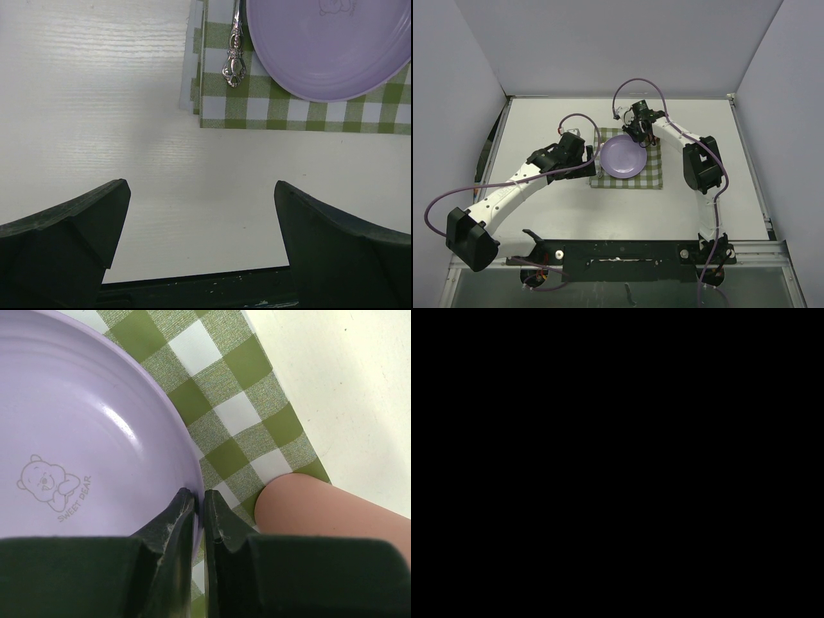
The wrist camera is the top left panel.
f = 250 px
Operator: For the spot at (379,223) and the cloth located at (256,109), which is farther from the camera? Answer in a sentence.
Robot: From the camera's viewpoint, the farther of the spot at (379,223) and the cloth located at (256,109) is the spot at (379,223).
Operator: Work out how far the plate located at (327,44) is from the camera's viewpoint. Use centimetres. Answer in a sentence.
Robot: The distance between the lens and the plate located at (327,44) is 27.1 centimetres.
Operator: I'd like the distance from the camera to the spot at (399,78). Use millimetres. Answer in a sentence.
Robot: The z-distance from the camera to the spot at (399,78) is 302 millimetres.
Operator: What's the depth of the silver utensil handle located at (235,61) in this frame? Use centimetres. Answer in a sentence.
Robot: The silver utensil handle located at (235,61) lies at roughly 26.2 centimetres from the camera.
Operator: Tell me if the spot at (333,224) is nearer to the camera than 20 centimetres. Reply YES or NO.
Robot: YES
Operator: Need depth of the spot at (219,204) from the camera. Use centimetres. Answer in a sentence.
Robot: Seen from the camera, the spot at (219,204) lies at a depth of 31.5 centimetres.
